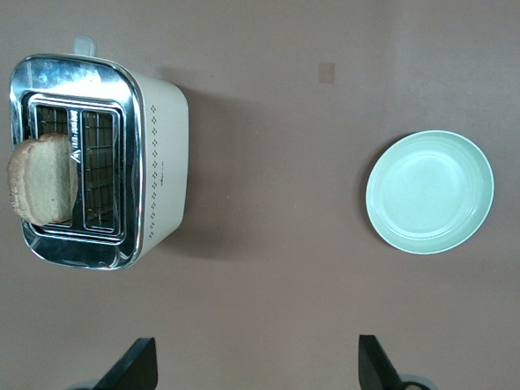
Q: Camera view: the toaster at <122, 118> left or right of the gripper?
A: Left.
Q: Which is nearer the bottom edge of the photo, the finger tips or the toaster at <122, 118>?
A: The finger tips.
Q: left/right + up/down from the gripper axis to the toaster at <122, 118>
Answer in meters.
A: 0.164 m left, then 0.149 m up.
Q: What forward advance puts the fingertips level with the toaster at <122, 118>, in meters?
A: 0.222 m.
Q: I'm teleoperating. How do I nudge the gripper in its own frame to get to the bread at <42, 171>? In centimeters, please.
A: 25.2 cm left, then 9.2 cm up, then 21.5 cm forward.
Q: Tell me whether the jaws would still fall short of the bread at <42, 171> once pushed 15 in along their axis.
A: No.
